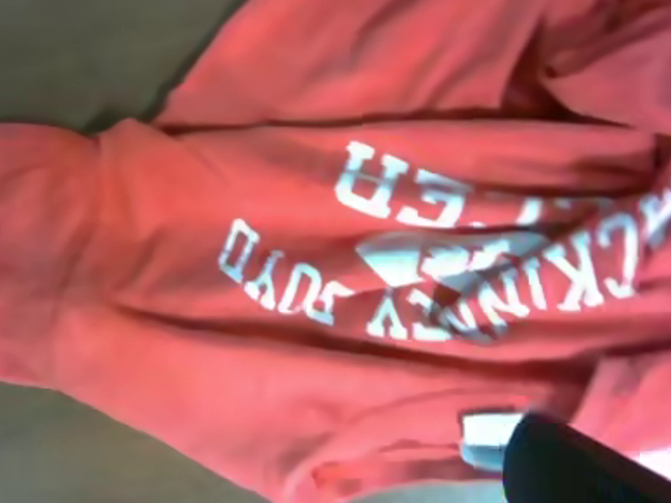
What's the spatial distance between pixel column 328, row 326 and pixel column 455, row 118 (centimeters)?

14.9 centimeters

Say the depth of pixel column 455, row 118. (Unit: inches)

14.1 inches

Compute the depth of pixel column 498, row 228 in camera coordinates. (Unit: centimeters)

34.5 centimeters

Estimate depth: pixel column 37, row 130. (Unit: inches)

13.5 inches

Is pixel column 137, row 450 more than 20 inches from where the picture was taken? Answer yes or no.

no

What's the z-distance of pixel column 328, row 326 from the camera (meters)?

0.333 meters

